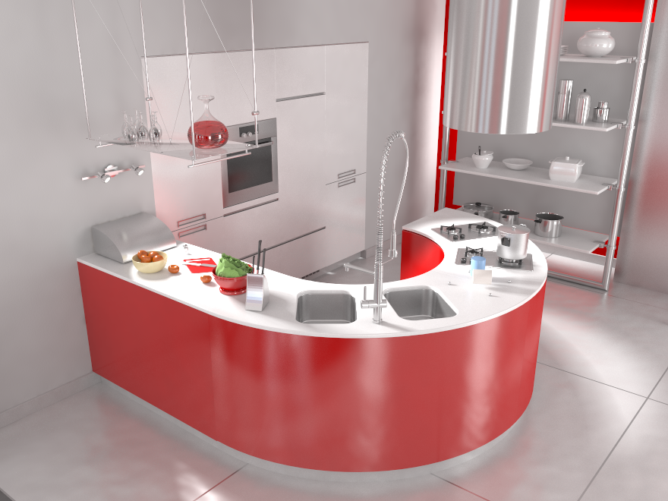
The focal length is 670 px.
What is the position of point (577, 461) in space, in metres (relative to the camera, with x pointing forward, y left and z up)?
(3.67, -1.33, -1.15)

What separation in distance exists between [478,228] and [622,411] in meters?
1.46

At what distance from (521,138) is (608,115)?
94 cm

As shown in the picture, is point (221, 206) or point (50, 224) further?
point (221, 206)

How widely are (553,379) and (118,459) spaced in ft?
9.12

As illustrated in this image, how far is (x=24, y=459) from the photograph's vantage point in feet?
12.0

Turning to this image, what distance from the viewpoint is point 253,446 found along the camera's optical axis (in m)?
3.53

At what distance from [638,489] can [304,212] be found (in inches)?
130

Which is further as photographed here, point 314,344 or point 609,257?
point 609,257

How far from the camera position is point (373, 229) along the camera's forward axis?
21.8 ft

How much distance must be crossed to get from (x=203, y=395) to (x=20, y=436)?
1.15 metres

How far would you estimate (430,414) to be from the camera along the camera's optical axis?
3.39m

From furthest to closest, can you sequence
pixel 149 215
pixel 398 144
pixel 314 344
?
pixel 398 144 → pixel 149 215 → pixel 314 344

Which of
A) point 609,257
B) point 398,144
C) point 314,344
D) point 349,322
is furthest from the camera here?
point 398,144

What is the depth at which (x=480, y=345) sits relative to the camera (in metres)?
3.39

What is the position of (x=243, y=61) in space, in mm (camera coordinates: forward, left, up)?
(4839, 651, 1353)

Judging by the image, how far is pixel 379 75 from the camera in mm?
6162

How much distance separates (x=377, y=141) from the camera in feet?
20.9

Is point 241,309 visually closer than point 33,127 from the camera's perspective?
Yes

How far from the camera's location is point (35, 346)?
13.2ft

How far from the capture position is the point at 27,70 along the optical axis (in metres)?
3.64

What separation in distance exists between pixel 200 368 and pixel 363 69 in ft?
11.1

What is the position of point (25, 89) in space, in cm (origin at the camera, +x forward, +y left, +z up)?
(365, 167, 88)
